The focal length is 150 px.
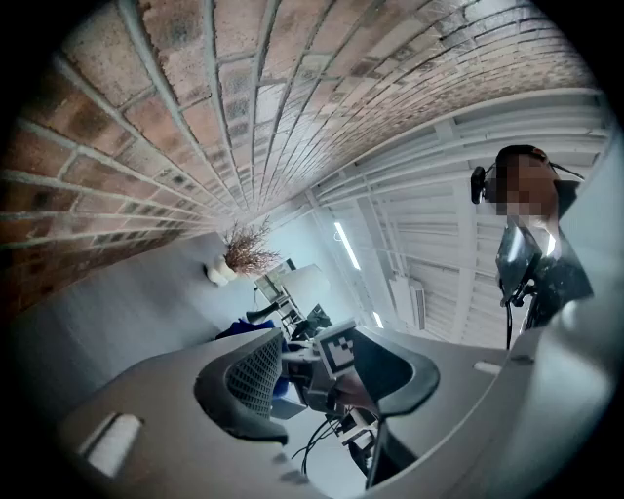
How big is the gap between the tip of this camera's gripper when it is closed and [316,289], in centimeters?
49.3

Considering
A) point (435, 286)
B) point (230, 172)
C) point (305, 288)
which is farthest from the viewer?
point (435, 286)

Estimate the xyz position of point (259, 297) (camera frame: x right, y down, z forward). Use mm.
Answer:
(-376, 318, 936)

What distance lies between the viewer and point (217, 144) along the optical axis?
0.25m

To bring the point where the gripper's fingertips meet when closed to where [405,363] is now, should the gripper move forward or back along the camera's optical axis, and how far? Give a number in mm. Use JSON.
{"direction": "back", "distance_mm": 55}

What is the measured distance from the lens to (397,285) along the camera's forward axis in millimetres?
2733

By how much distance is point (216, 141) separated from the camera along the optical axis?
0.23m

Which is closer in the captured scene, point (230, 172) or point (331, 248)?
point (230, 172)

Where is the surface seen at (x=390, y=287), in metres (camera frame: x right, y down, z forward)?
(1.696, 0.843, 3.072)

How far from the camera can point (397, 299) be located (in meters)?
2.95

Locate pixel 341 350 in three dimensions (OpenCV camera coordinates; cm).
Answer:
(3.7, 13.9, 18.1)

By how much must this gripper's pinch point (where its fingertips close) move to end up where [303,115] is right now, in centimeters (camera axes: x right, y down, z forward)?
(-3.8, -40.6, 19.2)

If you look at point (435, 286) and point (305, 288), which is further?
point (435, 286)

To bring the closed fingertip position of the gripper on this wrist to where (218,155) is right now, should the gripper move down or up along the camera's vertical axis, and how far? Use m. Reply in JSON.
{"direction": "up", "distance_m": 0.290}

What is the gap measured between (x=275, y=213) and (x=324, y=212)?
48.43 inches

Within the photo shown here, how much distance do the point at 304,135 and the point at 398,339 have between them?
586mm

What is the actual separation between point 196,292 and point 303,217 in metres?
3.69

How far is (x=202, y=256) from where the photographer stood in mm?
475

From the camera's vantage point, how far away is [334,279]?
4337 millimetres

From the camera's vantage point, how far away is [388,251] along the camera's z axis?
2.46 m

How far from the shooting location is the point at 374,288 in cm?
377.1

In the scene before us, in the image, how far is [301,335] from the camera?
2155 millimetres

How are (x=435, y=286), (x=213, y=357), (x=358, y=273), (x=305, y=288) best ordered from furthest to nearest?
(x=358, y=273) > (x=435, y=286) > (x=305, y=288) > (x=213, y=357)

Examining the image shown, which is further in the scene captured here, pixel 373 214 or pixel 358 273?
pixel 358 273

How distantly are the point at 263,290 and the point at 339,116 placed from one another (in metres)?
4.28

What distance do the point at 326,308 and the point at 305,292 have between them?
421.4cm

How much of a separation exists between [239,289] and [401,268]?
2619 millimetres
